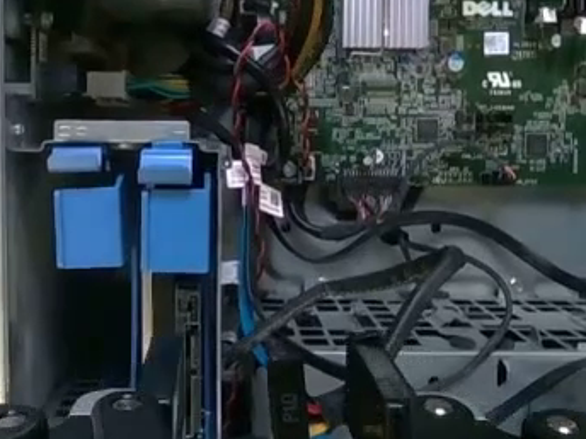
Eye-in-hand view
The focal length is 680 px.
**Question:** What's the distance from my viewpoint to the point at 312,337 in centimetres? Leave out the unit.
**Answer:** 30.5

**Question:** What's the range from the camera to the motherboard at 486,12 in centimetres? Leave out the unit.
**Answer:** 35.5

